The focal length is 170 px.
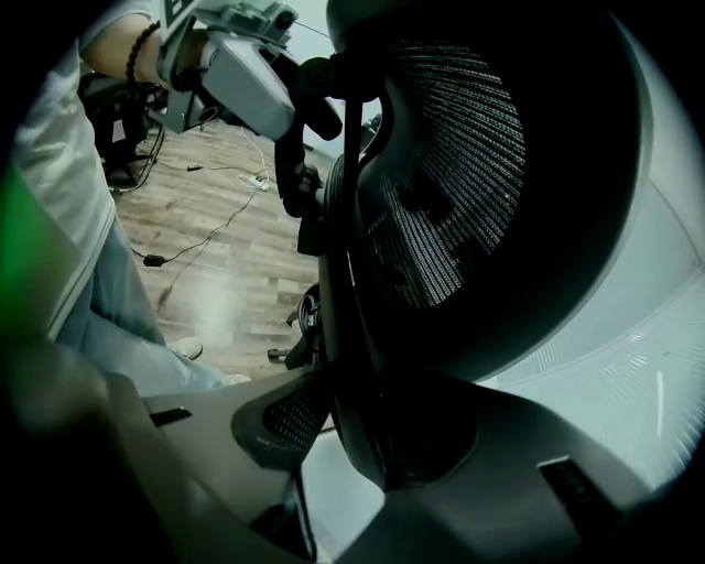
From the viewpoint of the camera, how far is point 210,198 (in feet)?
3.430

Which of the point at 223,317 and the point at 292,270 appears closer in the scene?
the point at 223,317

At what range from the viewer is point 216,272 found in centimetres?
88.3

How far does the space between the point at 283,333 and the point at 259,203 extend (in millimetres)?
1192

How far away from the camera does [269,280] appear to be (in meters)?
1.081

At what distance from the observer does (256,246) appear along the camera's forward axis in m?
1.133

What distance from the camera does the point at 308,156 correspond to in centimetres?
230.2

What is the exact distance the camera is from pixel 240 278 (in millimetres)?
965

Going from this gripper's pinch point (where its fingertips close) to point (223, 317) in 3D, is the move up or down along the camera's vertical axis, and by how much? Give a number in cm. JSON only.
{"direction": "down", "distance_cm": 15.7}

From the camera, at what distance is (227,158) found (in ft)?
4.352

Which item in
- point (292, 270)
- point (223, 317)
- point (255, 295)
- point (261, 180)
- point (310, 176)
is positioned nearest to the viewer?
point (310, 176)

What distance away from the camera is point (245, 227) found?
1.143 metres

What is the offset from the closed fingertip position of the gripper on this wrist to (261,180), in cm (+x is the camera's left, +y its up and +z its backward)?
(98.4, 114.1, -137.2)

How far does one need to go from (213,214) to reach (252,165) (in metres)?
0.944

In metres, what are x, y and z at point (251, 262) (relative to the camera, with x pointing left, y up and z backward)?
(0.722, 0.134, -1.057)

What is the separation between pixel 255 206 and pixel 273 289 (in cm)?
83.3

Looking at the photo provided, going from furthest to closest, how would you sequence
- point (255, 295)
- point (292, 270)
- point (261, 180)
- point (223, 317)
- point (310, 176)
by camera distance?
point (261, 180) → point (292, 270) → point (255, 295) → point (223, 317) → point (310, 176)

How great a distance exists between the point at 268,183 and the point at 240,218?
0.651 m

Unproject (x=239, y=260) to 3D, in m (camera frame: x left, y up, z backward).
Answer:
(0.793, 0.147, -1.010)

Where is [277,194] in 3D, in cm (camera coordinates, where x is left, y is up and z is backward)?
(80.4, 90.9, -152.0)

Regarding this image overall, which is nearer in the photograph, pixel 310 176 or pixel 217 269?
pixel 310 176

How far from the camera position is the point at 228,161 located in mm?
1319

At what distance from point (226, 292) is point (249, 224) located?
0.618 meters

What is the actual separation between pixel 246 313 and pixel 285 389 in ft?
3.435

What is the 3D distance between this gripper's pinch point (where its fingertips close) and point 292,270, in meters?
1.222

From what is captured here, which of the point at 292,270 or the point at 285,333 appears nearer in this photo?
the point at 285,333
